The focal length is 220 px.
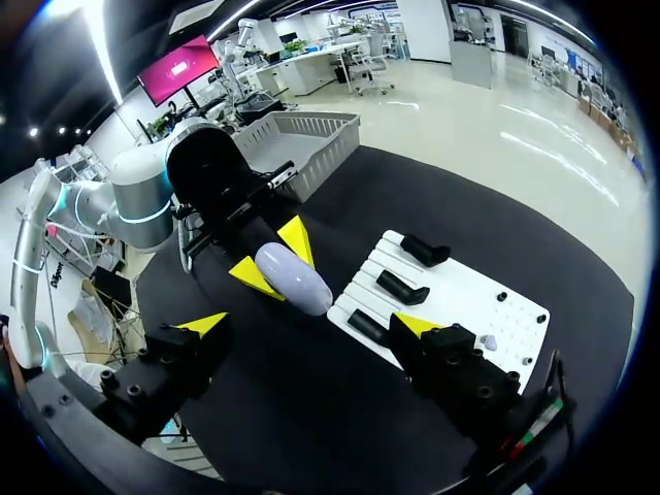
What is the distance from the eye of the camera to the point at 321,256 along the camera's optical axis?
33.4 cm

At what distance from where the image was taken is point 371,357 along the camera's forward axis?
0.229 meters

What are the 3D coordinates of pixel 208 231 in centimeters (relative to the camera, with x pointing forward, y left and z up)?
(18.4, 10.0, 0.9)

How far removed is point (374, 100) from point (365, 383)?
9.824 feet

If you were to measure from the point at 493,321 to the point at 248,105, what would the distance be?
2.698 meters

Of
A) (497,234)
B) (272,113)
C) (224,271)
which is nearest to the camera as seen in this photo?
(497,234)

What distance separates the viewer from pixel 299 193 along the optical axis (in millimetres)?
397

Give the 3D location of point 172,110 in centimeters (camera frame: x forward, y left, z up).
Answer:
(173.2, 163.7, 147.2)

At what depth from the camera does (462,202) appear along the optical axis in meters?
0.304

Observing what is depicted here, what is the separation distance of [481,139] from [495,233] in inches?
76.09

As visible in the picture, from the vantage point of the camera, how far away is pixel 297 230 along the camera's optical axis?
0.161m

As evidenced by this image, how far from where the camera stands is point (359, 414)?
0.628 feet

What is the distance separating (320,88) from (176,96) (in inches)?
110.32

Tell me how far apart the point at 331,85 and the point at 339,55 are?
0.859 m

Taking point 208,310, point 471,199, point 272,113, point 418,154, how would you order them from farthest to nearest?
point 418,154
point 272,113
point 208,310
point 471,199

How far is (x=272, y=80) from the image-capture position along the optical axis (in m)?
3.425

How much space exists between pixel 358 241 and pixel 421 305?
0.135 meters

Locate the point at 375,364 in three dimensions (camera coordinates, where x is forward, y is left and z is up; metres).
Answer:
(0.223, -0.069, -0.147)

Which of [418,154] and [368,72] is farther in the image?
[368,72]

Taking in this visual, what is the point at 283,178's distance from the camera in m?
0.201

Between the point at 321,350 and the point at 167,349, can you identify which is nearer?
the point at 167,349

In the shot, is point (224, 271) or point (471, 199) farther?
point (224, 271)

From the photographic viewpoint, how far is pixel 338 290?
0.293 metres
